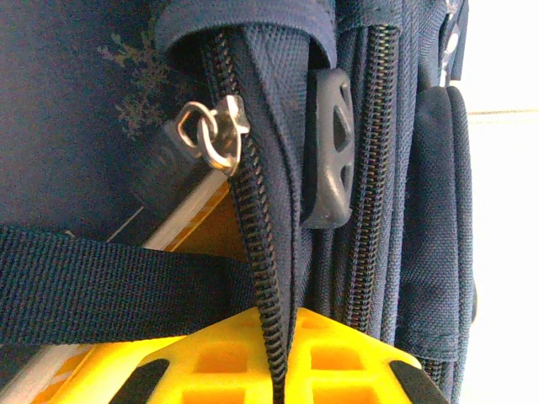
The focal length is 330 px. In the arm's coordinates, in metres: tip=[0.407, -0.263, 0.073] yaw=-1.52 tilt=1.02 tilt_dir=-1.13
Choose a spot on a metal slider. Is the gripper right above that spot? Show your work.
Metal slider: pixel (215, 130)
Spot straight below the gripper: (234, 312)
Offset right in the image ≈ -0.028 m
Offset up in the image ≈ 0.053 m
Image right, in the arm's axes = (cos(yaw), sin(yaw)) = (cos(-1.52), sin(-1.52)) = (0.051, -0.999)
Image up, in the arm's axes = (-sin(yaw), cos(yaw)) = (0.999, 0.051)
Move = offset right × image right + offset up × image up = -0.028 × (0.051, -0.999) + 0.053 × (0.999, 0.051) = (0.052, 0.031) m
New position = tip + move = (0.407, -0.263) + (0.052, 0.031) = (0.459, -0.232) m
Distance to move = √(0.052² + 0.031²) = 0.061 m
Lined up (within 0.02 m)? 0.061 ≥ 0.02, so no
